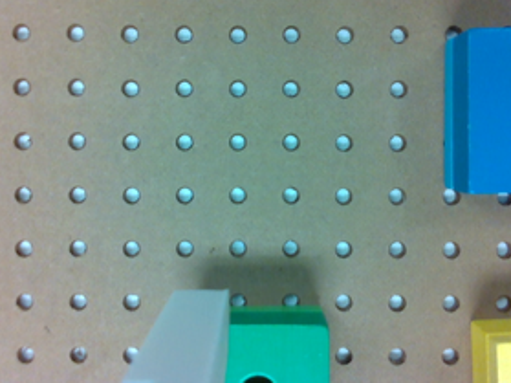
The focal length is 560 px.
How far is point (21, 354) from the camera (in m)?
0.263
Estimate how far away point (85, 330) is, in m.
0.263
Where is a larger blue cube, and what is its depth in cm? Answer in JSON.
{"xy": [499, 109], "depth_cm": 23.4}
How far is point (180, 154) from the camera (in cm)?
26.1
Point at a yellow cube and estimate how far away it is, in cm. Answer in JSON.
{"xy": [502, 350], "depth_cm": 3.0}
